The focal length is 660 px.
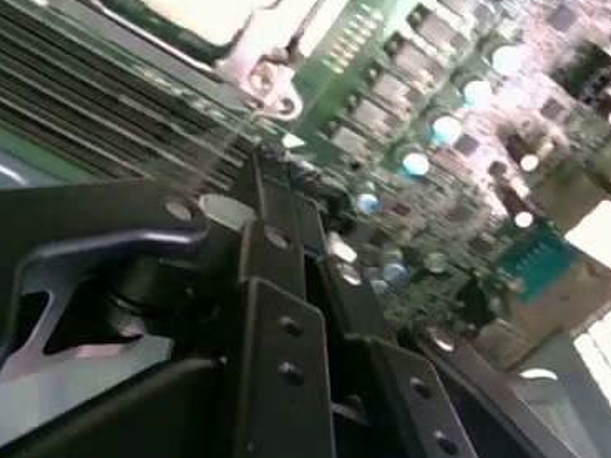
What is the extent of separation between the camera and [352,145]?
0.701 ft

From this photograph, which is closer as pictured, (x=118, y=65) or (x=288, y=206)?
(x=288, y=206)

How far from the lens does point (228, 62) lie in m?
0.19

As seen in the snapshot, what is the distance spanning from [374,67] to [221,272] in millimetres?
114

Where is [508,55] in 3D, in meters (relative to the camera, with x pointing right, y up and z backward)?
(0.059, 0.051, -0.201)

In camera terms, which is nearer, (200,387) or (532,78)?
(200,387)

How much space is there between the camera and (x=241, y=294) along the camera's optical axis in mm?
97

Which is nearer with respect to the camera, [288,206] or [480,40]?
[288,206]

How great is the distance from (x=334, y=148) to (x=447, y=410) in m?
0.14

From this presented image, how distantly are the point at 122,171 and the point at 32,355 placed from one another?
0.13 m

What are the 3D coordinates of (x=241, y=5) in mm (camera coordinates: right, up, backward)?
(-18, 63, -184)

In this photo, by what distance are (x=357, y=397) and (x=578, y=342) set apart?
0.15 meters

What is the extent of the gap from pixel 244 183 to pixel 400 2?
83mm

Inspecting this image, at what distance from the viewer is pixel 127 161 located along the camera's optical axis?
0.21m

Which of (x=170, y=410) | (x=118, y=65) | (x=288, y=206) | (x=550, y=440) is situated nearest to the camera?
(x=170, y=410)

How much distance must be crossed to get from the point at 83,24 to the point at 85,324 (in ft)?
0.38

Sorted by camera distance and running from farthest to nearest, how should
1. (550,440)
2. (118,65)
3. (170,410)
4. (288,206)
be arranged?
(118,65), (288,206), (550,440), (170,410)

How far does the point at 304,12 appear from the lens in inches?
7.51

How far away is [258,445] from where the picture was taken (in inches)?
2.67

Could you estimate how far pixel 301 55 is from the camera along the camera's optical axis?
0.651ft

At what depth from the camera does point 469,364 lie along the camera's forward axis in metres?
0.12

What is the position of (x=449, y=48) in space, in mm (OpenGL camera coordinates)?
(42, 54, -204)

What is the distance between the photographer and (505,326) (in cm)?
23.8
